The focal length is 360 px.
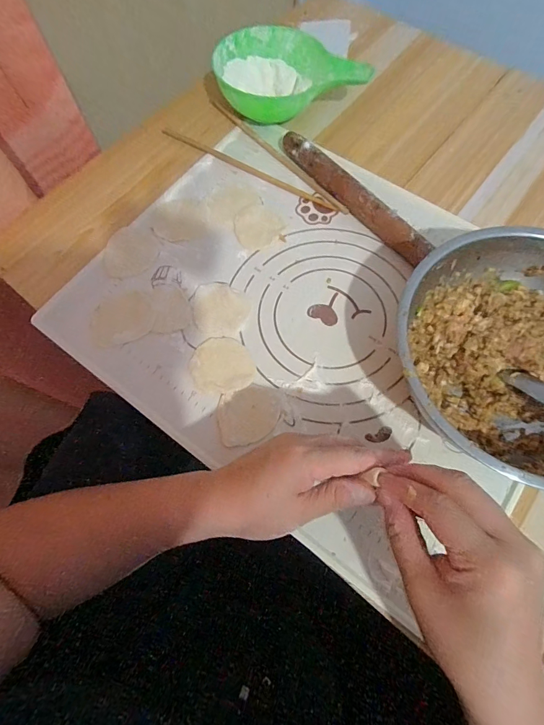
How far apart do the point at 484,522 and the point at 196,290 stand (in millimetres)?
337

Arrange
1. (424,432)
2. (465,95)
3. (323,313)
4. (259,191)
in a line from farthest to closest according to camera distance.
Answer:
(465,95) > (259,191) > (323,313) > (424,432)

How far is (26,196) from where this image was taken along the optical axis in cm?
45.1

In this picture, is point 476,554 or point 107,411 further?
point 107,411

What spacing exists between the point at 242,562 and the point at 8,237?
0.469 m

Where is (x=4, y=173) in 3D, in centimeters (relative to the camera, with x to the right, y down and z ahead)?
(-30.9, -21.7, 42.0)

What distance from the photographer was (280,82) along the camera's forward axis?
0.519 metres

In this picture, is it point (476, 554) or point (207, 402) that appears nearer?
point (476, 554)

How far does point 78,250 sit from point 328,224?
0.302 m

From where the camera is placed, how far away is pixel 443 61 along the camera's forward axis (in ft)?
1.794

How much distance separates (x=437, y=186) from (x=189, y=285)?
1.102 ft

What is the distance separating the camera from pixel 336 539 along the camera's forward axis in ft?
1.058

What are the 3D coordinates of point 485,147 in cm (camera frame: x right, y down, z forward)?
(28.3, -28.5, 48.4)

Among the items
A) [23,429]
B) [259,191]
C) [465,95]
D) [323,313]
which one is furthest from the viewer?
[23,429]

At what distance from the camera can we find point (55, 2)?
0.558 m

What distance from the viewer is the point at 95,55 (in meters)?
0.635

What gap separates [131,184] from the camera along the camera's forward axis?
1.551ft

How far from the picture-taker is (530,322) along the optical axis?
0.350m

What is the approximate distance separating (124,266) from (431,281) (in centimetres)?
33.8

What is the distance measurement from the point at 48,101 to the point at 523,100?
64.0cm

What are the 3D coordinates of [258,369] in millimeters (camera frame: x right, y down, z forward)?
(-14, 7, 377)

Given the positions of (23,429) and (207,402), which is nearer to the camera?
(207,402)

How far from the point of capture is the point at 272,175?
0.468m
